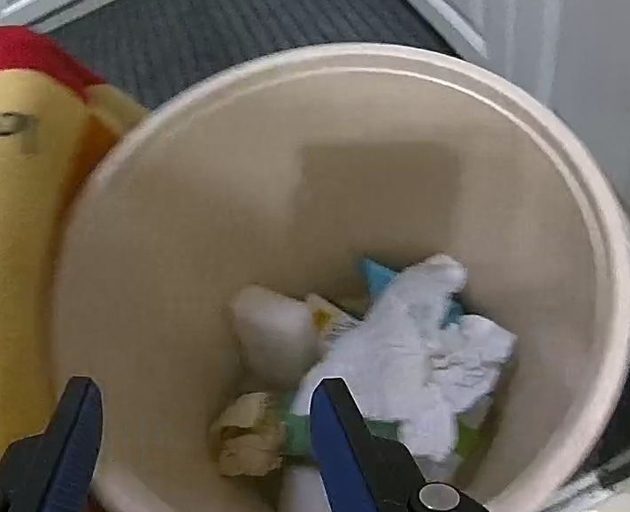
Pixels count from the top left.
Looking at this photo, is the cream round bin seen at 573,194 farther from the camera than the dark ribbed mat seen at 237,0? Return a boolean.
false
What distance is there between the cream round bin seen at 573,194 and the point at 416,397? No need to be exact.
7in
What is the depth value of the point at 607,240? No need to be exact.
8in
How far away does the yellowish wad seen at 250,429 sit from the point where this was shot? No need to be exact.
14in
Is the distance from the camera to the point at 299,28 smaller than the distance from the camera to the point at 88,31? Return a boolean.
true
